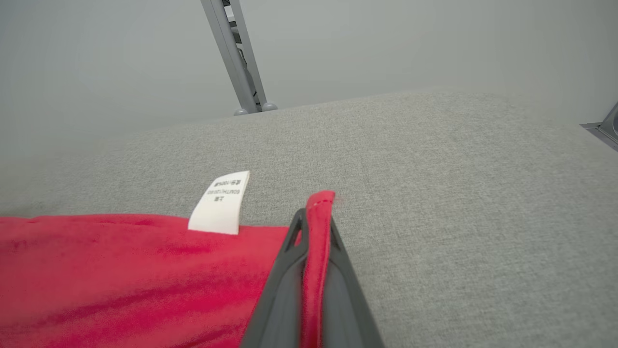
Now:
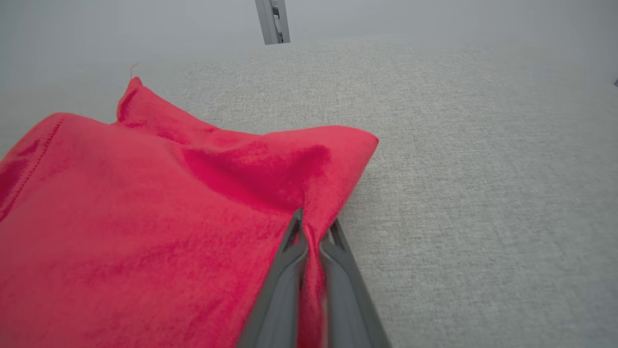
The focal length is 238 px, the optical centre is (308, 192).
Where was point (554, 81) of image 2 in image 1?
[573, 193]
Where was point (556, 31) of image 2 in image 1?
[554, 62]
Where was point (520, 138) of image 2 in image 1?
[536, 334]
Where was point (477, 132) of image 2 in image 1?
[475, 322]
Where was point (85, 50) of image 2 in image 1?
[50, 112]
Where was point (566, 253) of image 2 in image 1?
out of view
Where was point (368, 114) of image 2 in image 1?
hidden
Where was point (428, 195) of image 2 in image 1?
out of view
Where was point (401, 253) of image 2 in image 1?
out of view
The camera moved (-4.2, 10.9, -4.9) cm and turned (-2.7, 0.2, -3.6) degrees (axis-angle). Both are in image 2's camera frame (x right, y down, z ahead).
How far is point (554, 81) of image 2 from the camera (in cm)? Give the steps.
Match in image 1: (573, 193)
Lens distortion: too large to triangulate
Depth by eye ≈ 21.3 cm
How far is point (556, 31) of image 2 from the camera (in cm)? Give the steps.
Match in image 1: (554, 62)
Lens distortion: too large to triangulate
Depth by eye ≈ 50.8 cm
